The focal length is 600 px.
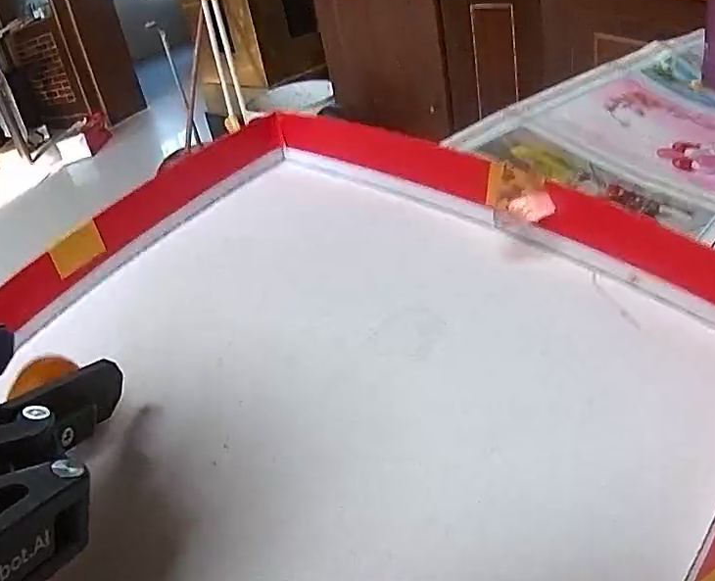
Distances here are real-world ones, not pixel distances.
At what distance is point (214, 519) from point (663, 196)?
25.7cm

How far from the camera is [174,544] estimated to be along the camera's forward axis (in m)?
0.148

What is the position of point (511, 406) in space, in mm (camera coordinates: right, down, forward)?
(46, 33, 173)

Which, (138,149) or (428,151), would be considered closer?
(428,151)

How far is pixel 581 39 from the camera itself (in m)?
1.261

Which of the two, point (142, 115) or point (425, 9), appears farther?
point (142, 115)

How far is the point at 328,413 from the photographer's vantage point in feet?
0.582

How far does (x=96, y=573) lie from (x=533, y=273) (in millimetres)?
181

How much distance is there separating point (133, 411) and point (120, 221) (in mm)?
104

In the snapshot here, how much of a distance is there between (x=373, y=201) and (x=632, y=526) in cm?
18.0

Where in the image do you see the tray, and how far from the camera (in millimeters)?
[685, 263], 195 millimeters

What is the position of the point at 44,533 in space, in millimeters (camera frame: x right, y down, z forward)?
(-57, 40, 91)

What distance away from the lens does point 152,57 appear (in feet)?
12.911

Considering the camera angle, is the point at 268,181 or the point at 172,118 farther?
the point at 172,118

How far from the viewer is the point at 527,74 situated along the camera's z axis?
1403 mm

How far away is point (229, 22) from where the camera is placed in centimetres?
191.1

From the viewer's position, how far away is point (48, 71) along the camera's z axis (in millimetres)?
3426

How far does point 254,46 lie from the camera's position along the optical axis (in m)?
1.931
